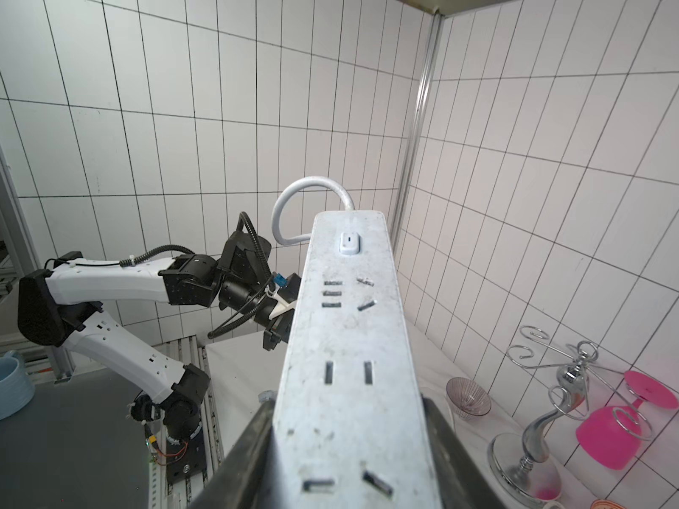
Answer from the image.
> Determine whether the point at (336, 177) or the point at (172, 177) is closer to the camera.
the point at (172, 177)
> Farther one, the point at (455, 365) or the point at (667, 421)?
the point at (455, 365)
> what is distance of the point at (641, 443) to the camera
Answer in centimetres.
52.4 cm
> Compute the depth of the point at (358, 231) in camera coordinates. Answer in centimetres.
15.7 cm
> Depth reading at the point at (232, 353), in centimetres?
85.4 cm
